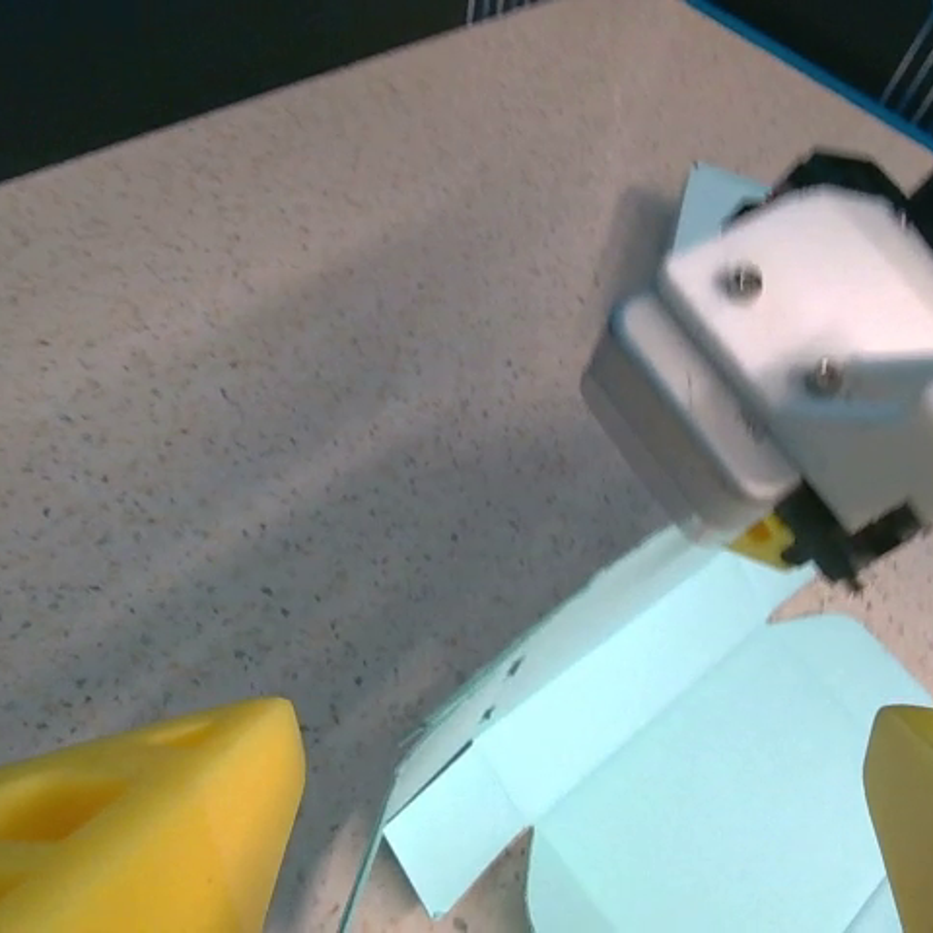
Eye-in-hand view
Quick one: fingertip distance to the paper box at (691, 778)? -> 22.9 cm
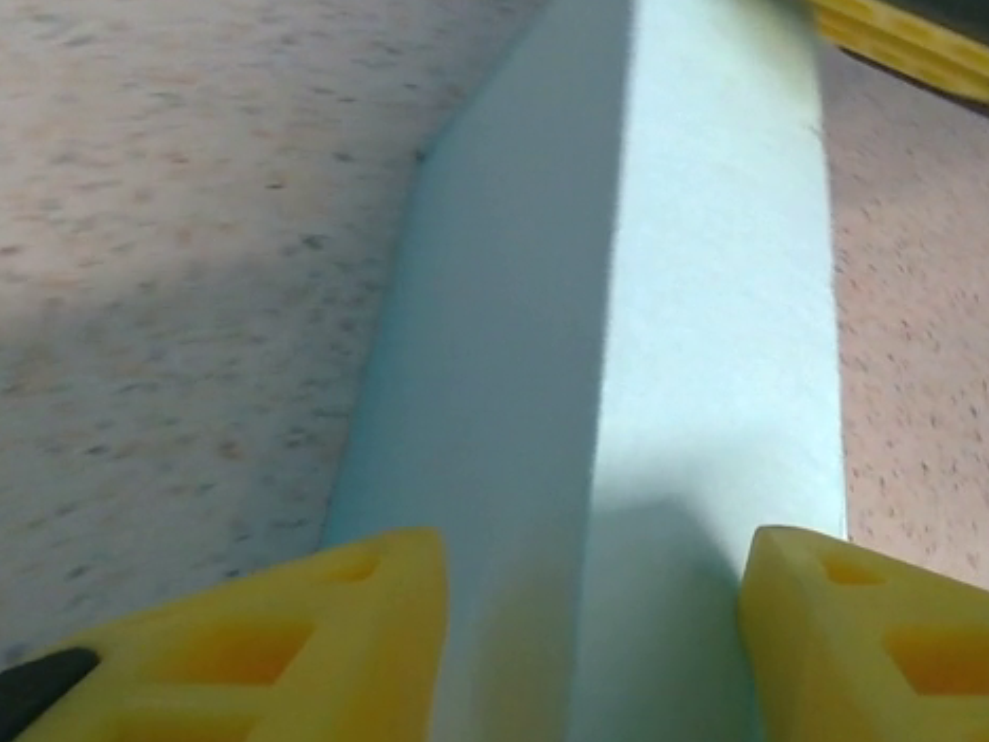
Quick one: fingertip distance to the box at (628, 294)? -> 3.3 cm
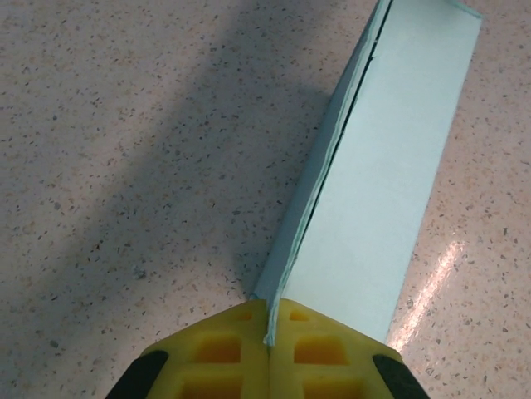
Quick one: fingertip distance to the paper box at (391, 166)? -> 6.6 cm
